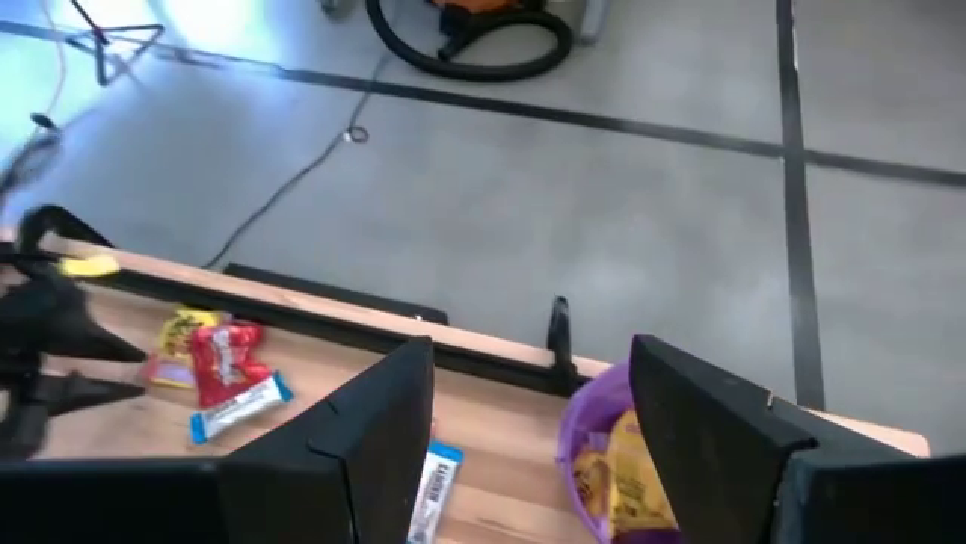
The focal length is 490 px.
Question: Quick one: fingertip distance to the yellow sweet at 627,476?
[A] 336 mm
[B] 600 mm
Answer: A

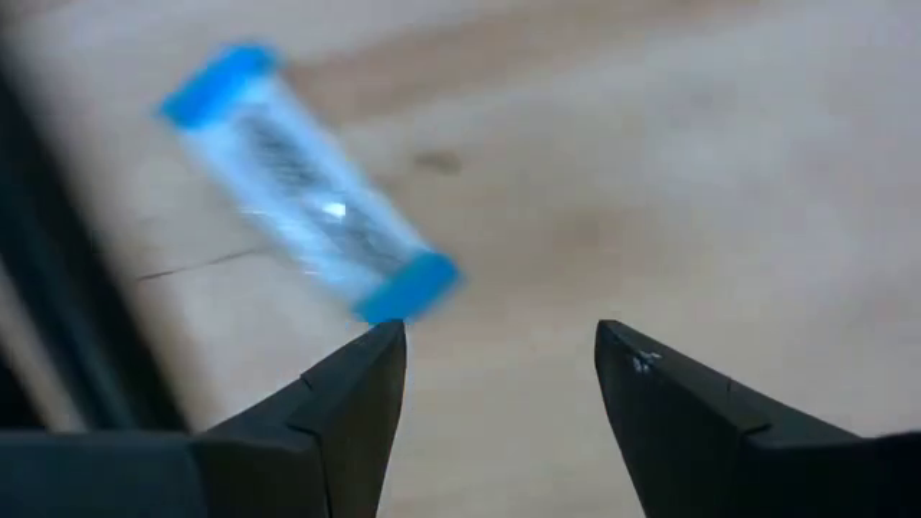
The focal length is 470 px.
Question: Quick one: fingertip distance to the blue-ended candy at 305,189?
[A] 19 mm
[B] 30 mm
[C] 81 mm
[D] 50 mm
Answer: C

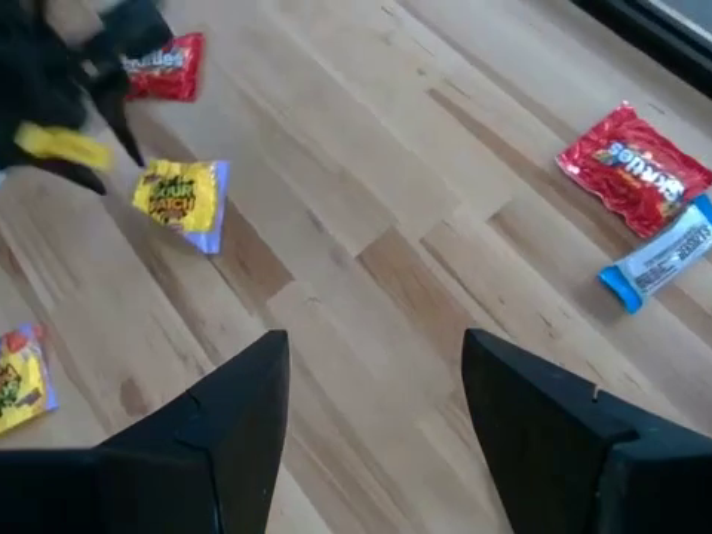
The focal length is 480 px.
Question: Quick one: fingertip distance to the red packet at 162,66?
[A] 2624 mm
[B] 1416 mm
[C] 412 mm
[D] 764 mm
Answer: C

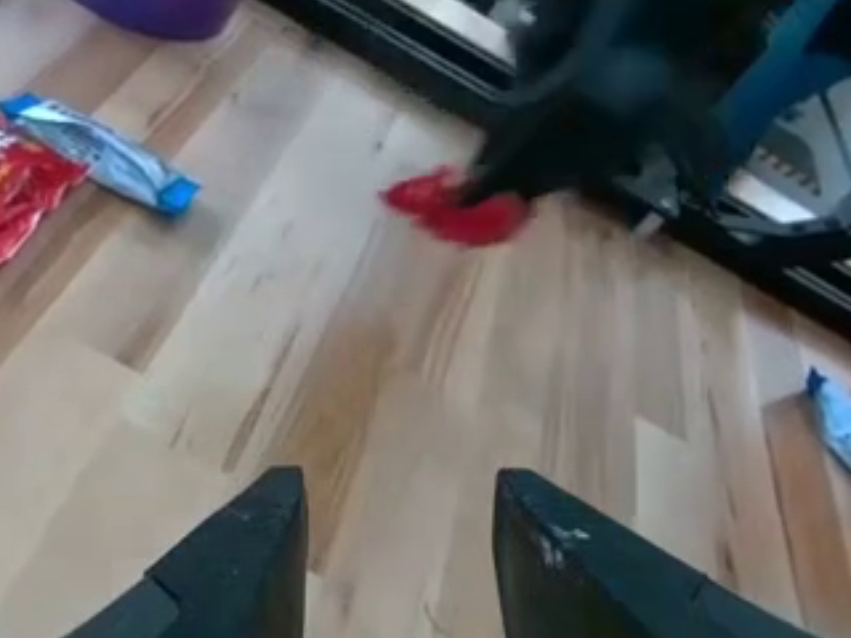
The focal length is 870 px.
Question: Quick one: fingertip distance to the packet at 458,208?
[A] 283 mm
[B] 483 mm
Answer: A

